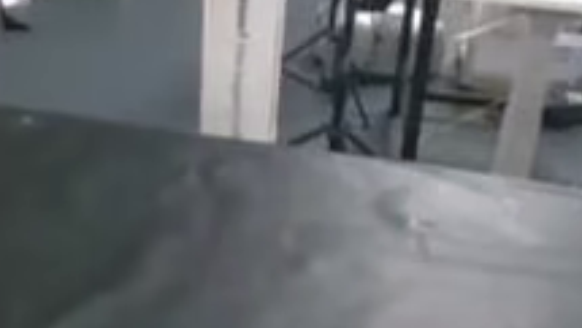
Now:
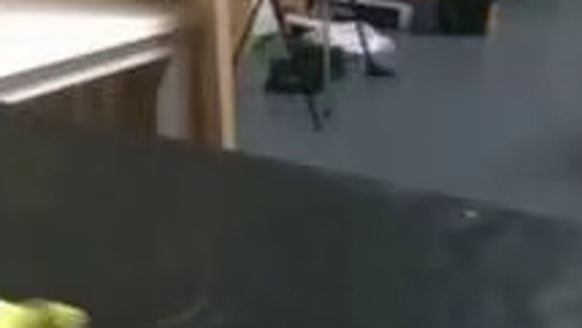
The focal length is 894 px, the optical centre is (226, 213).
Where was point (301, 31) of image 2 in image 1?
out of view
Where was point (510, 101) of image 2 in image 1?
[142, 52]
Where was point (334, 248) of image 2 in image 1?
out of view
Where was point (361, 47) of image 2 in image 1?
out of view
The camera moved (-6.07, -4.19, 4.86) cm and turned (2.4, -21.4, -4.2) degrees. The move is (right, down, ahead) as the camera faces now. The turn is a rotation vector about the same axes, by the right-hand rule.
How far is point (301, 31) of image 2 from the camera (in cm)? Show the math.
In image 1: out of view, so can't triangulate
Depth ≈ 451.2 cm
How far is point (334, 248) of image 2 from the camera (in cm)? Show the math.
In image 1: out of view, so can't triangulate
Depth ≈ 55.9 cm
